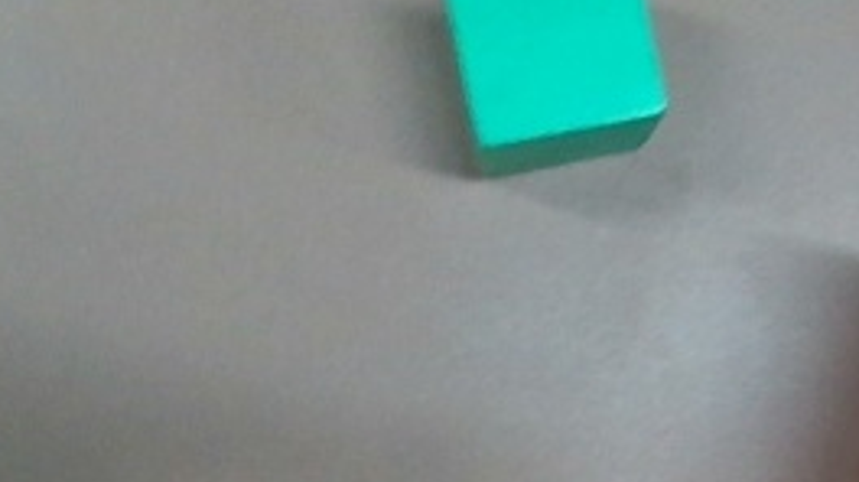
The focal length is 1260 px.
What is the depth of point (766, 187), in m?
0.369
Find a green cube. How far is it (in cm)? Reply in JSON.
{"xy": [558, 47], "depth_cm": 31.6}
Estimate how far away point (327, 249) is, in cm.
36.2
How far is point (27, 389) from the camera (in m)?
0.358
